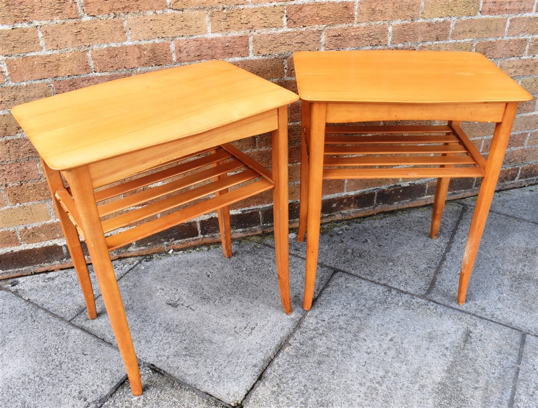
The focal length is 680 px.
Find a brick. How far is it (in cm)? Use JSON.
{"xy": [83, 33], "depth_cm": 158.9}
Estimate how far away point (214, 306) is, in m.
1.723
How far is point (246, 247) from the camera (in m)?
1.958
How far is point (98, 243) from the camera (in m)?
1.307
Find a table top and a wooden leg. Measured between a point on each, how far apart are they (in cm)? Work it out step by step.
Table top: pixel (144, 112), depth ≈ 135.7 cm
Wooden leg: pixel (104, 271), depth ≈ 134.2 cm
Offset across the image ≈ 32.6 cm
Depth offset = 135.7 − 134.2 = 1.5 cm
Total distance = √(offset across the image² + depth offset²) = √(32.6² + 1.5²) = 32.6 cm
